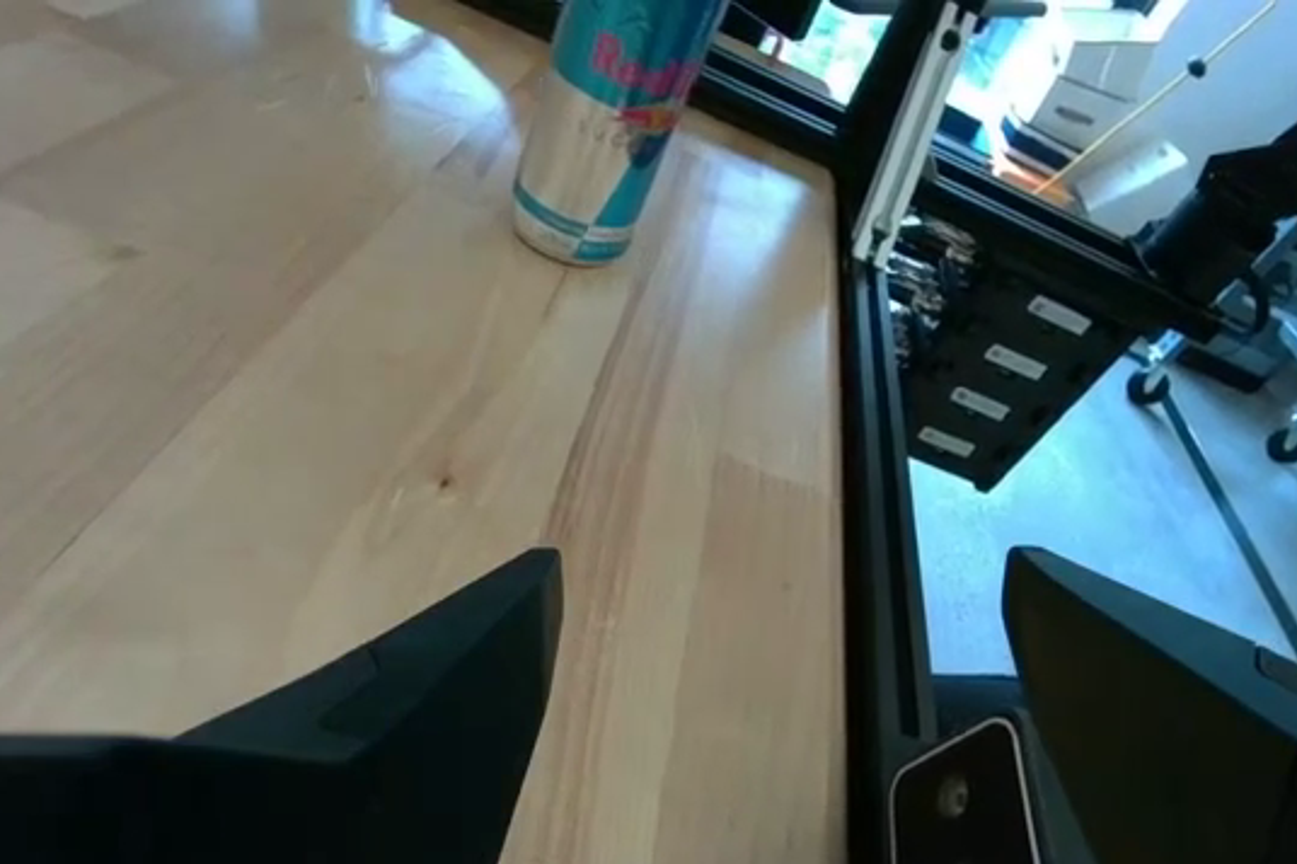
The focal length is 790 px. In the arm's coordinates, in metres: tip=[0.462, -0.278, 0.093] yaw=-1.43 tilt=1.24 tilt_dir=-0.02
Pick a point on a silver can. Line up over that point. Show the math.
Silver can: at (606, 119)
Where the gripper would land: (569, 839)
Gap right in the image ≈ -0.038 m (measured parallel to the ground, though from here the point appears right of the landing spot)
Gap up in the image ≈ 0.200 m
Image right, in the arm's axes = (cos(yaw), sin(yaw)) = (cos(-1.43), sin(-1.43)) = (0.140, -0.990)
Image up, in the arm's axes = (-sin(yaw), cos(yaw)) = (0.990, 0.140)
Move = gap right × image right + gap up × image up = -0.038 × (0.140, -0.990) + 0.200 × (0.990, 0.140) = (0.193, 0.066) m
Target = tip + move = (0.462, -0.278) + (0.193, 0.066) = (0.655, -0.212) m
Distance to move = √(0.193² + 0.066²) = 0.204 m
Lined up to begin with (within 0.02 m)? 0.204 ≥ 0.02, so no
